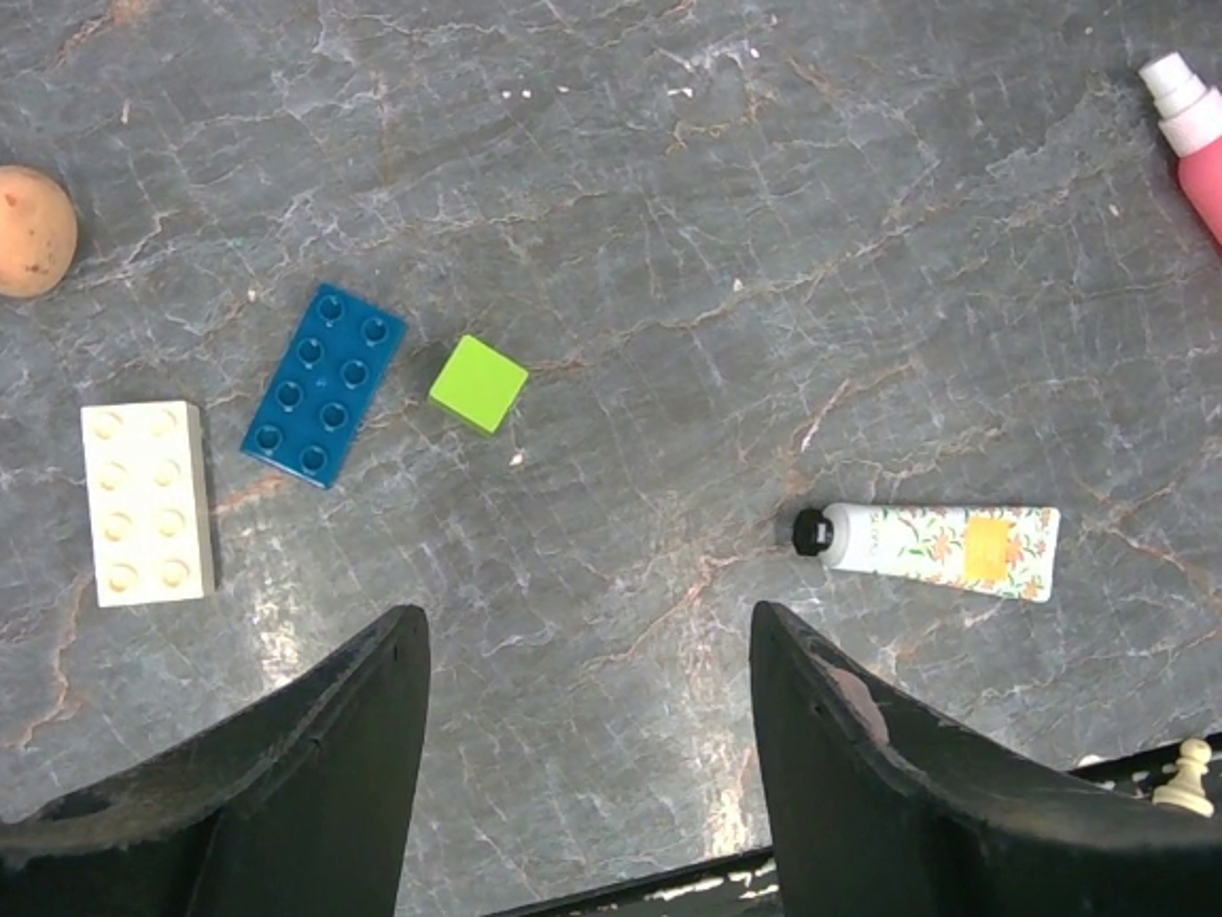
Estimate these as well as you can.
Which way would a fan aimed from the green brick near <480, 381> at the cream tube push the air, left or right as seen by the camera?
Right.
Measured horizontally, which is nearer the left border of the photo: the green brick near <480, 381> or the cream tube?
The green brick.
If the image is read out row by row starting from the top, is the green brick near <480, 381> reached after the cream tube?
No.
